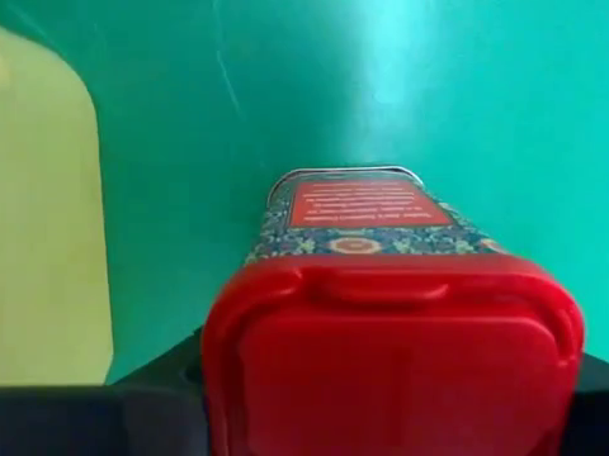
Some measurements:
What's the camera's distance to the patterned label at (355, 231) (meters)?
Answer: 0.069 m
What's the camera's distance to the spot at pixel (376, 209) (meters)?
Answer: 0.083 m
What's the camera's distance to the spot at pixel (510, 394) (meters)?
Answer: 0.052 m
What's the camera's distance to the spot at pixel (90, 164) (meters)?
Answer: 0.120 m
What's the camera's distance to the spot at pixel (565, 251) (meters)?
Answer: 0.133 m
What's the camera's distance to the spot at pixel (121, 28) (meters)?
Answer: 0.111 m
